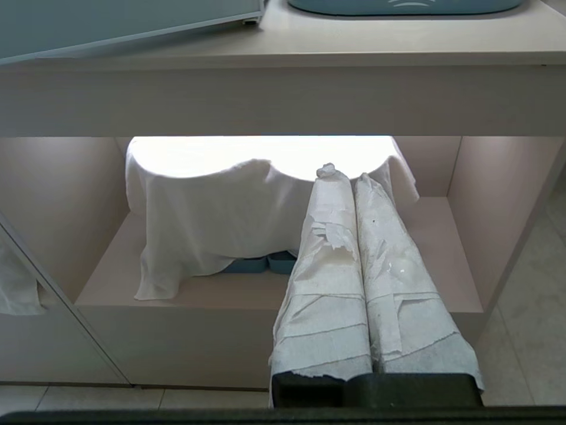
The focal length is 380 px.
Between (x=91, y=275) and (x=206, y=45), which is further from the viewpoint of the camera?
(x=91, y=275)

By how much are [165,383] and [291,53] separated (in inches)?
37.07

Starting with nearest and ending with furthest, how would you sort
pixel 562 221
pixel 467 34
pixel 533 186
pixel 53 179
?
pixel 467 34
pixel 533 186
pixel 53 179
pixel 562 221

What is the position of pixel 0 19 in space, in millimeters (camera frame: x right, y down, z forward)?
(-279, -191, 408)

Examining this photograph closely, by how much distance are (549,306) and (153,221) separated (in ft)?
3.888

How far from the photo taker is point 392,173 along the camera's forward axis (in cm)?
70.3

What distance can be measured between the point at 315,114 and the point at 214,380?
0.805 meters

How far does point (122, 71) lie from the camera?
45.2cm

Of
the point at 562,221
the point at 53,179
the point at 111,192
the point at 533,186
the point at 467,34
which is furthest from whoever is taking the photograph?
the point at 562,221

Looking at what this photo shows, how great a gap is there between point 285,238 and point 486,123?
417 mm

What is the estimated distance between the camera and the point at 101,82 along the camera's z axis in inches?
18.31

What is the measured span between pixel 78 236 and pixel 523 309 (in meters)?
1.242

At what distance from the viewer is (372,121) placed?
0.465 metres

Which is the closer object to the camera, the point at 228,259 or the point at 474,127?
the point at 474,127

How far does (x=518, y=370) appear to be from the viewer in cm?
101.0

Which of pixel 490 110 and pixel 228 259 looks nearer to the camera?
pixel 490 110

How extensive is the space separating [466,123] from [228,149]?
425 mm

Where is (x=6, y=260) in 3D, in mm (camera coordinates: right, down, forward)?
(-553, 97, 822)

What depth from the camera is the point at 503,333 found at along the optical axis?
42.86 inches

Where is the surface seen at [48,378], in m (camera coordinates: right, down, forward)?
(-0.623, 0.442, 1.079)

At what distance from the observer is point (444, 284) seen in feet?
2.519

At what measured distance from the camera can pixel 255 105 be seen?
1.530 feet

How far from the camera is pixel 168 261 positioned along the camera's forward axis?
0.801 metres
